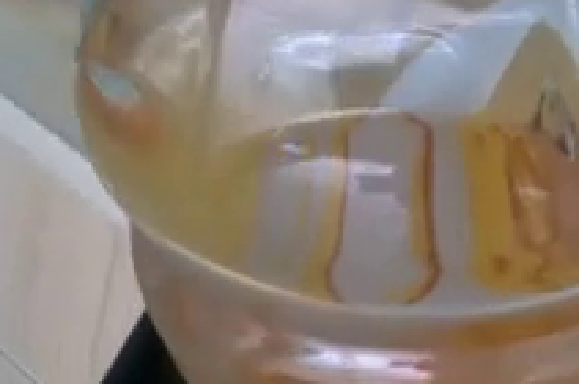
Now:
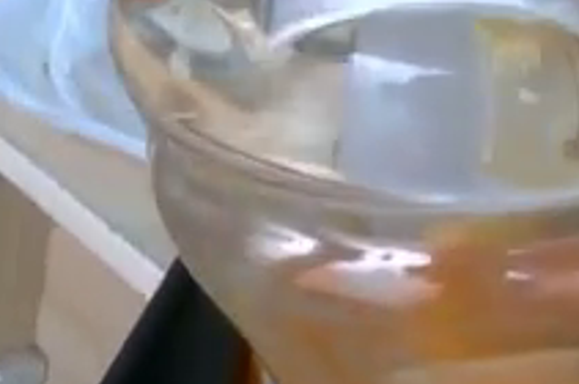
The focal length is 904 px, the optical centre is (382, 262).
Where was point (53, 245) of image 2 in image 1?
out of view
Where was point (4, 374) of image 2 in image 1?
out of view
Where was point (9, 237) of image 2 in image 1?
out of view
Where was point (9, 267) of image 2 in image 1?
out of view
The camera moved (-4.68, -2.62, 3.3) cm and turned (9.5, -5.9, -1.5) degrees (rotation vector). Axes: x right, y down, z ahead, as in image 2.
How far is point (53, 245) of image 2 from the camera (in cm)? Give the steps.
Same point in image 1: out of view, so can't triangulate
Depth ~ 135.5 cm
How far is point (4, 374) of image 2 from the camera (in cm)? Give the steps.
Same point in image 1: out of view, so can't triangulate
Depth ~ 139.8 cm
